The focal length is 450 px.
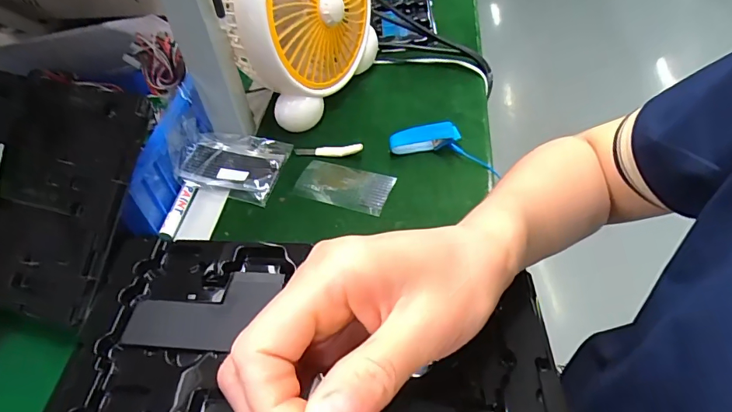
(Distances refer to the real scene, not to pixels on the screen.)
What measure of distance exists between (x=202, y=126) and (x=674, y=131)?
46.6cm

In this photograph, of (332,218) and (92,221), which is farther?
(332,218)

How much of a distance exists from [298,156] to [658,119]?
0.37 meters

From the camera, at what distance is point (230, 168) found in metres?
0.53

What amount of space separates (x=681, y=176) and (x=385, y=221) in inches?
10.28

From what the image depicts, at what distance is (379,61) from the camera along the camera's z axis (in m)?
0.68

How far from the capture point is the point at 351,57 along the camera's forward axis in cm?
61.3

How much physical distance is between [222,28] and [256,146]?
0.459 feet

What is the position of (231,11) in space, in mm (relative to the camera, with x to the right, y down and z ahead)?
(-144, -208, 480)

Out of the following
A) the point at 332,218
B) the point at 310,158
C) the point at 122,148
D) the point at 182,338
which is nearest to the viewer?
the point at 182,338

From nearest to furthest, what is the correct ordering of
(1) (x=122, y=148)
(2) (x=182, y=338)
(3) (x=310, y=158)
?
(2) (x=182, y=338), (1) (x=122, y=148), (3) (x=310, y=158)

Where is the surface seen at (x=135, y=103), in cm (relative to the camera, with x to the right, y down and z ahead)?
(-21.5, -9.5, 41.8)

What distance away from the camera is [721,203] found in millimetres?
256

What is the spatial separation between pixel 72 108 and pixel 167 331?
0.26 metres

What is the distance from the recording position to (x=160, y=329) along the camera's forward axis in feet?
0.95

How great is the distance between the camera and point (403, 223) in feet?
1.55

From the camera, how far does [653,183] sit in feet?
1.00

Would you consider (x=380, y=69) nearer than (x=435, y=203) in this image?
No

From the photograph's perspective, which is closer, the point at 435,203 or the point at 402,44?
the point at 435,203

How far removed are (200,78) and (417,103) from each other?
27.1 centimetres

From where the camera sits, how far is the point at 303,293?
153 mm

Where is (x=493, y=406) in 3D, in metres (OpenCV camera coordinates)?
(0.070, 0.109, 0.247)

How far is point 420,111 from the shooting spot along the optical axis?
1.946ft
